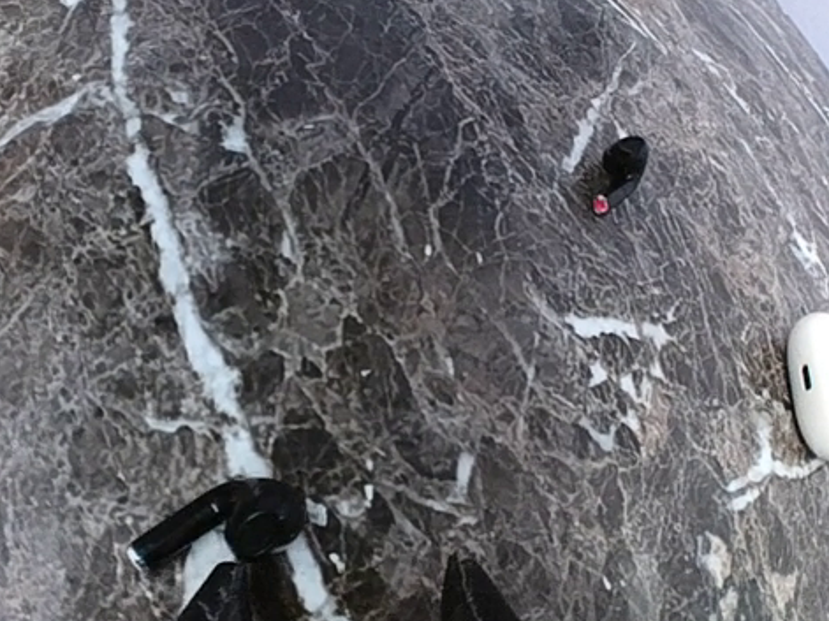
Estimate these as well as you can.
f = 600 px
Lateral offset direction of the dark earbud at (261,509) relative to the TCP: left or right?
left
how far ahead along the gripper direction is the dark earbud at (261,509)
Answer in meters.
0.011 meters
